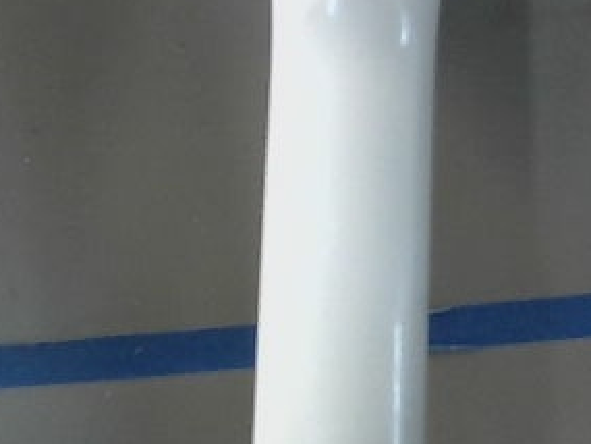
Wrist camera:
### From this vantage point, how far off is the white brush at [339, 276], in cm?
13.0 centimetres

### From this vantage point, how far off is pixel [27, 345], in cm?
20.5 centimetres

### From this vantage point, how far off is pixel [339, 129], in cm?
13.0 centimetres

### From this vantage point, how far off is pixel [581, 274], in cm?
19.6 centimetres

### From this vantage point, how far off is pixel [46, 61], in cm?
19.1 centimetres

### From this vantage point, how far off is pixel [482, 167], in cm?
19.2 centimetres

